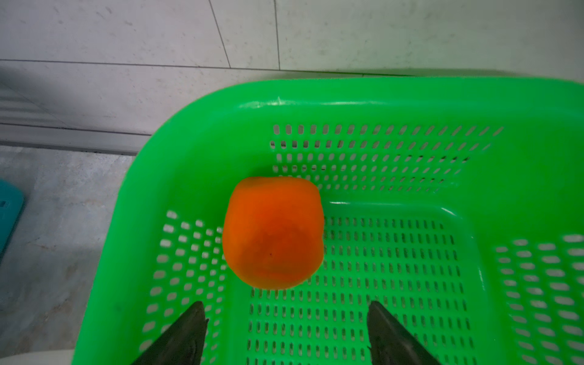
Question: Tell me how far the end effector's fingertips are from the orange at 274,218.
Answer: Approximately 0.046 m.

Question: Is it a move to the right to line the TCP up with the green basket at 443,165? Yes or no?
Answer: Yes.

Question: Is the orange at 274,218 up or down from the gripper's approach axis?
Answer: Up.

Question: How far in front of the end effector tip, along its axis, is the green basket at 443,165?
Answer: Approximately 0.068 m.

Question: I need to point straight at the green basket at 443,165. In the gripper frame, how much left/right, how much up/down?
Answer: Right: 0.106 m, up: 0.042 m.

